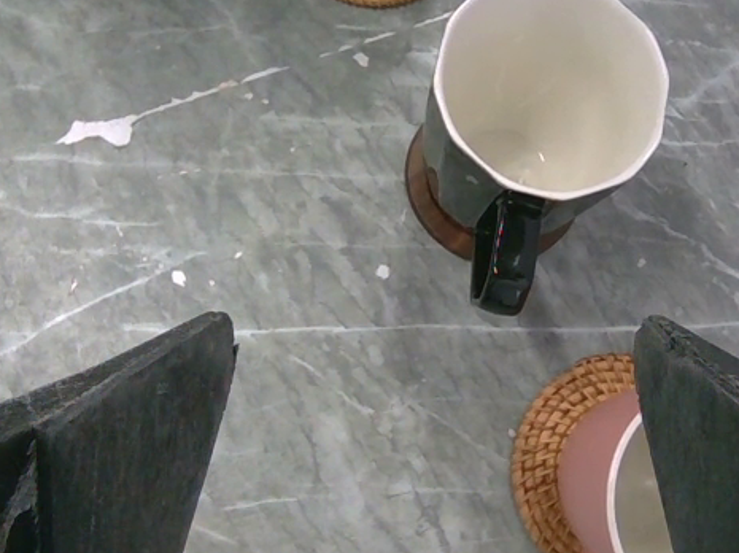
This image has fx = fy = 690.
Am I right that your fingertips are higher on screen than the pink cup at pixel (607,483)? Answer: Yes.
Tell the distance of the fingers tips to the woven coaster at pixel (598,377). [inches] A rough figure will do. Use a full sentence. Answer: Distance from the claw tips to the woven coaster at pixel (598,377) is estimated at 8 inches.
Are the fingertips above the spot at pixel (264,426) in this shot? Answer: Yes.
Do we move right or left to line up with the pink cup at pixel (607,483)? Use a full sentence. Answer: The pink cup at pixel (607,483) lies to the gripper's right.
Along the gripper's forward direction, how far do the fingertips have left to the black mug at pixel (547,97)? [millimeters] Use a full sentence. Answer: Moving straight along its axis, the tool tip reaches the level of the black mug at pixel (547,97) after 167 millimeters.
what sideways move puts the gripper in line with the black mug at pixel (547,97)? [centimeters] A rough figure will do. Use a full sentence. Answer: Measured left/right from the fingertips, the black mug at pixel (547,97) sits 4 centimeters to the right.
